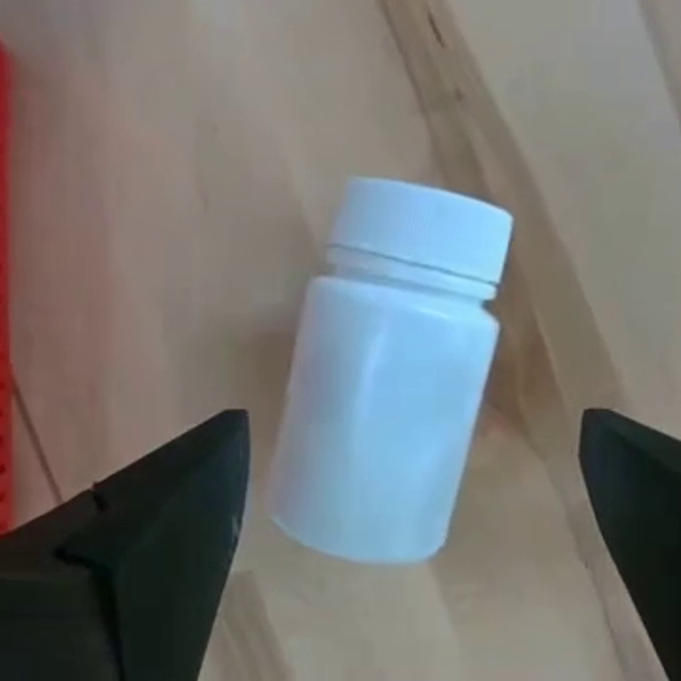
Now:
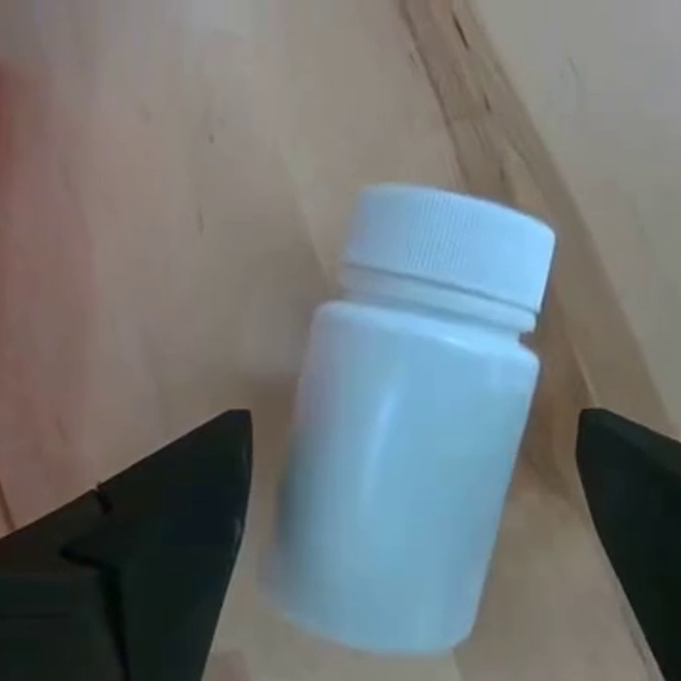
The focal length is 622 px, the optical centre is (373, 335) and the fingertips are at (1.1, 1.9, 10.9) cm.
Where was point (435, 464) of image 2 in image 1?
[412, 410]
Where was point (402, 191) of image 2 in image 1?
[381, 184]
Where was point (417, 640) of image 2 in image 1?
[398, 552]
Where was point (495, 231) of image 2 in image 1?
[460, 218]
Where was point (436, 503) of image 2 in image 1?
[413, 441]
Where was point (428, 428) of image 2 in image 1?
[406, 382]
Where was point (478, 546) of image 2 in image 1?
[448, 476]
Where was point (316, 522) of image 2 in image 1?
[316, 458]
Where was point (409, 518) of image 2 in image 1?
[391, 454]
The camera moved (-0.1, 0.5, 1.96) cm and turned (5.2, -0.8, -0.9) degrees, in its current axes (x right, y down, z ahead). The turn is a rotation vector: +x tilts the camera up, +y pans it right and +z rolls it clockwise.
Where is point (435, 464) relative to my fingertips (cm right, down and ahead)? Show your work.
In image 1: (412, 410)
Lens distortion: small
With the camera's turn undone = (412, 410) rotated by (-5.2, 0.8, 0.9) degrees = (420, 469)
Shift in x = 420 - 435 = -15 px
Pixels from centre = 420 - 373 = 47 px
Depth = (focal length * move right - pixels from centre * move ahead) / shift = (622 * (-0.1) - 47 * 1.96) / (-15) = (-62.2 - 92.12) / (-15) = -154.32 / (-15) = 10.3 cm
Right of the camera = (x - centre x) * depth / focal length = (435 - 373) * 10.3 / 622 = 1.0 cm
Down from the camera = (y - centre y) * depth / focal length = (464 - 335) * 10.3 / 622 = 2.1 cm
Offset = (right, down, depth) - fingertips = (1.0, 2.1, 10.3) - (1.1, 1.9, 10.9) = (-0.1, 0.2, -0.6) cm
Is that point where the fingertips would close? yes
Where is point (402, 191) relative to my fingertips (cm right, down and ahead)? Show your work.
In image 1: (381, 184)
Lens distortion: small
With the camera's turn undone = (381, 184) rotated by (-5.2, 0.8, 0.9) degrees = (391, 243)
Shift in y = 243 - 191 = 52 px
Pixels from centre = 243 - 335 = -92 px
Depth = (focal length * move down - pixels from centre * move ahead) / shift = (622 * 0.5 - (-92) * 1.96) / 52 = (311 - (-180.32)) / 52 = 491.32 / 52 = 9.4 cm
Right of the camera = (x - centre x) * depth / focal length = (402 - 373) * 9.4 / 622 = 0.4 cm
Down from the camera = (y - centre y) * depth / focal length = (191 - 335) * 9.4 / 622 = -2.2 cm
Offset = (right, down, depth) - fingertips = (0.4, -2.2, 9.4) - (1.1, 1.9, 10.9) = (-0.7, -4.1, -1.5) cm
Is that point where the fingertips would close? no
